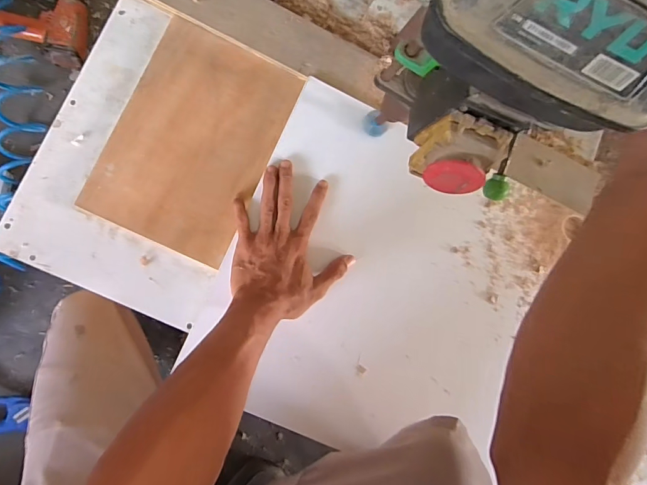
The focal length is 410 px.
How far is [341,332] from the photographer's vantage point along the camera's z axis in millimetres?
523

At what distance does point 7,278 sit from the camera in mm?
616

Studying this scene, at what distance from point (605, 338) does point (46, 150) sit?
22.72 inches

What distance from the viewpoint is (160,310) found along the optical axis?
0.486 m

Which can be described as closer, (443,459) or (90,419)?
(443,459)

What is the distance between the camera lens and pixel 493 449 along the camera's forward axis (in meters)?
0.359

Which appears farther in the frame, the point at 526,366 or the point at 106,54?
the point at 106,54

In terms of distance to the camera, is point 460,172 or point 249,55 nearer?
point 460,172

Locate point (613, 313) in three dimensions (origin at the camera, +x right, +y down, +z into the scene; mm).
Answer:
(194, 47, 313)

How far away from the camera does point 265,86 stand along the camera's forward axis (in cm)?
52.5

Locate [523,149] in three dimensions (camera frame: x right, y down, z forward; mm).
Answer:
(278, -135, 625)

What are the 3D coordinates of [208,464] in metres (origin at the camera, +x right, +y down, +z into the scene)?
(-0.086, 0.162, 0.294)

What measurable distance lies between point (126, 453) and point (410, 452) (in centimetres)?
26.4

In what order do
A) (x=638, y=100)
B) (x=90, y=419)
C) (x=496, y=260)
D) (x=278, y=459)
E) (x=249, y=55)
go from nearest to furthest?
(x=638, y=100) < (x=90, y=419) < (x=249, y=55) < (x=496, y=260) < (x=278, y=459)

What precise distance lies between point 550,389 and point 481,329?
0.787ft

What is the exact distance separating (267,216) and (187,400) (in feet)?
0.786

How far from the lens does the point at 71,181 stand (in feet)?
1.508

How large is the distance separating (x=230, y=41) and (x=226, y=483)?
0.717m

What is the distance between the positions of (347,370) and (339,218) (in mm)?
190

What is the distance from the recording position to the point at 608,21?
0.214 m

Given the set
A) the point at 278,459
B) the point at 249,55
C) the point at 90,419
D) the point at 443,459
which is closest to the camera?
the point at 443,459

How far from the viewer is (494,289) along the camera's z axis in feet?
1.883

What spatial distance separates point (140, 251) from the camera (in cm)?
47.7
